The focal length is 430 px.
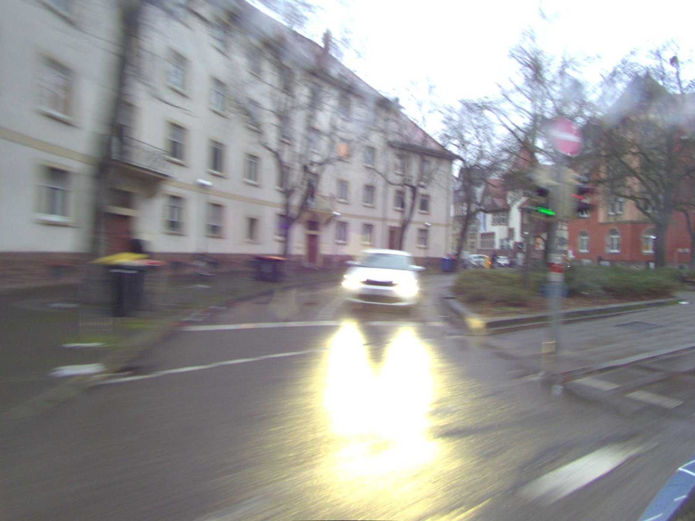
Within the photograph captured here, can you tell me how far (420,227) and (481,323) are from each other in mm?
30122

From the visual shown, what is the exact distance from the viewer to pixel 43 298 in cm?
962

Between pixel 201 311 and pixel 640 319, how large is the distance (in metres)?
10.8

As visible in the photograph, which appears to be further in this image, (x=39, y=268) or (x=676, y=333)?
(x=39, y=268)

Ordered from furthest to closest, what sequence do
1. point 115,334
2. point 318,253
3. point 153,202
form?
point 318,253 > point 153,202 > point 115,334

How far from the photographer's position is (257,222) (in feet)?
82.6

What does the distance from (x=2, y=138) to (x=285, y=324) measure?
29.3 ft

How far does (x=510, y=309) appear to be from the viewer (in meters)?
10.7

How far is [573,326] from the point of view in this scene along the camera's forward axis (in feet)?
31.9

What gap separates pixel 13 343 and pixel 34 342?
0.25 metres

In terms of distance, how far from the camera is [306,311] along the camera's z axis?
10.6m

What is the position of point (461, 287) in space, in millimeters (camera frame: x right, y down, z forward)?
(4042, 908, 15249)

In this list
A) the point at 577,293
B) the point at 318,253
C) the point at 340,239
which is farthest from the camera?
the point at 340,239

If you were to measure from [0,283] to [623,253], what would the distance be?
51.3m

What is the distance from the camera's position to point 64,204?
44.2 feet

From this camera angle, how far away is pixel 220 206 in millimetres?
22362

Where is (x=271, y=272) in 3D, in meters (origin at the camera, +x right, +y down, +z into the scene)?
(-3.27, 0.48, 18.44)

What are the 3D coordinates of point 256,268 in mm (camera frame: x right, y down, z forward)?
(-3277, 273, 15546)

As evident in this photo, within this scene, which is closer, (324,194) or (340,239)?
(324,194)

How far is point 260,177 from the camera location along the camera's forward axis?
25.2 m

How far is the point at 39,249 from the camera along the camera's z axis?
1229cm

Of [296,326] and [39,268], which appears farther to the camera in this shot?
[39,268]

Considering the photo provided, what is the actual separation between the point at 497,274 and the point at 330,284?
23.1ft
